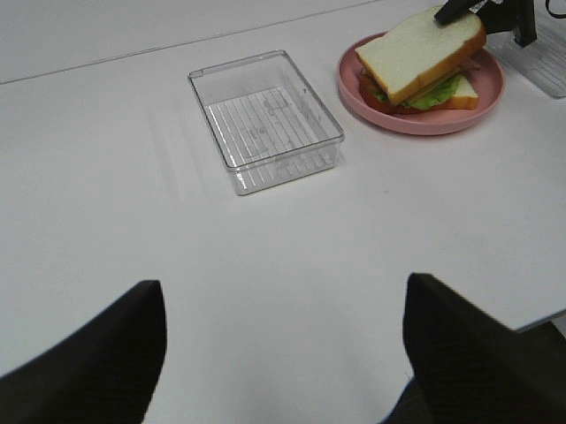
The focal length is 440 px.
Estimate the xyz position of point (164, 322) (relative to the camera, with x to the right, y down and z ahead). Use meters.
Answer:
(-0.032, 0.036, 0.121)

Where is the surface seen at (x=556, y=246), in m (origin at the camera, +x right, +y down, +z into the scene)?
(0.261, 0.051, 0.419)

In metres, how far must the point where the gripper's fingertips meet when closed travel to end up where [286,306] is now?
0.276

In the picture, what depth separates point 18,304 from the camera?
400 millimetres

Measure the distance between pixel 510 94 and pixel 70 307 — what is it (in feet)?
1.871

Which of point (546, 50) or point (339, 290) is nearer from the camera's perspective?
point (339, 290)

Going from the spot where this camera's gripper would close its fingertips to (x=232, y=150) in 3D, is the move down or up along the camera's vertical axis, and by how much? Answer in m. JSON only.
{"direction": "up", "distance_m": 0.082}

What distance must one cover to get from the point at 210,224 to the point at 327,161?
147 millimetres

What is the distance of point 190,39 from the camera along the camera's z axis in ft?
2.296

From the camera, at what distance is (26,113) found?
58.7 cm

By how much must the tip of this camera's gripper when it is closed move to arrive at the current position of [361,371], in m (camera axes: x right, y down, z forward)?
(0.063, 0.110, 0.227)

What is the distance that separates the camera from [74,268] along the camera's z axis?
0.423m

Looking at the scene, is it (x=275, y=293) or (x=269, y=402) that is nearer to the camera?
(x=269, y=402)

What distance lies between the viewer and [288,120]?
55.7 cm

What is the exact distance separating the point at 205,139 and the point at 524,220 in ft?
1.194

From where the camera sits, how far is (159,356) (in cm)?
11.4

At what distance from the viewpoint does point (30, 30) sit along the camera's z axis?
737mm

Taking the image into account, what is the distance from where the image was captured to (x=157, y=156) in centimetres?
52.2

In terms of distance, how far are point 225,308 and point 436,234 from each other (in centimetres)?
21.7

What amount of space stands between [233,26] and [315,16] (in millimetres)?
137

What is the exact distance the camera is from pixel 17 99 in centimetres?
60.9

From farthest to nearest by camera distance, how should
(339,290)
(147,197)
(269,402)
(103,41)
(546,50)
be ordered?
1. (103,41)
2. (546,50)
3. (147,197)
4. (339,290)
5. (269,402)

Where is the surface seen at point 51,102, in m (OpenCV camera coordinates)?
(-0.313, -0.122, 0.600)

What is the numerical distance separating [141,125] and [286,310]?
31.8 centimetres

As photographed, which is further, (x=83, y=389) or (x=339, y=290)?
(x=339, y=290)

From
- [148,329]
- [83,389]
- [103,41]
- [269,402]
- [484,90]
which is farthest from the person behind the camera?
[103,41]

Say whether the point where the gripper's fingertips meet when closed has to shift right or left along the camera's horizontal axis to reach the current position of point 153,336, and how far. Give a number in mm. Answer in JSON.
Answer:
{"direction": "left", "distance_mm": 32}
